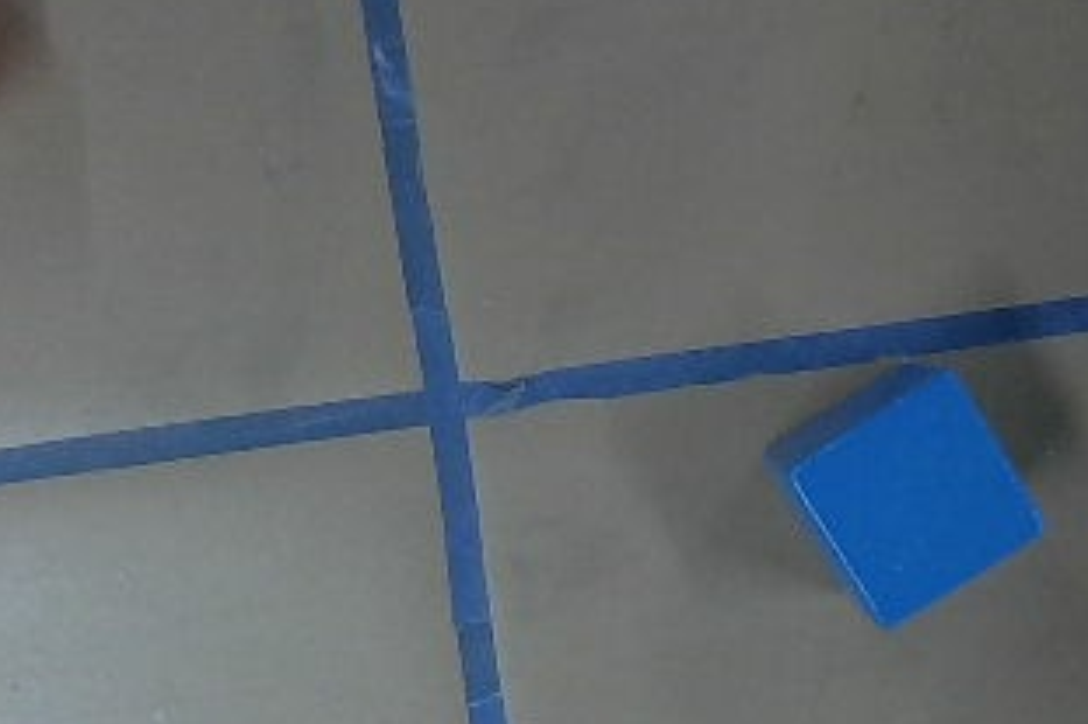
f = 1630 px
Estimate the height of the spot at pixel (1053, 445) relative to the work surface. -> around 0.0 centimeters
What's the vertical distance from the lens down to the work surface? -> around 45.0 centimeters
